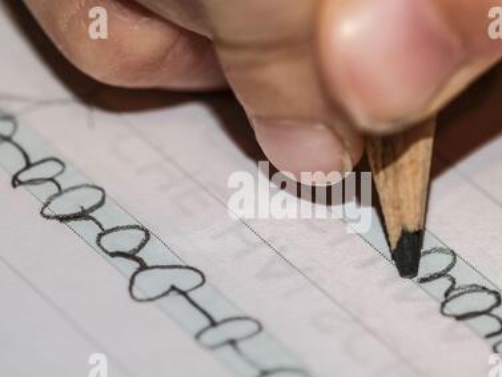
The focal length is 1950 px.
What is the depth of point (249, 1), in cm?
19.2
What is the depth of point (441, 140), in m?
0.235
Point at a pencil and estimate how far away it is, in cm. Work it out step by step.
Location: (404, 189)
Opposite edges: (402, 132), (406, 277)
Size in pixels = √((406 - 402)² + (277 - 132)²) = 145 px
True size ≈ 1.6 cm
Distance from the camera = focal length · true size / size in pixels = 1950 · 1.6 / 145 = 21.5 cm
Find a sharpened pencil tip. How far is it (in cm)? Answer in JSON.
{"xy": [408, 253], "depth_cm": 21.4}
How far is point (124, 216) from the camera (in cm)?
22.1
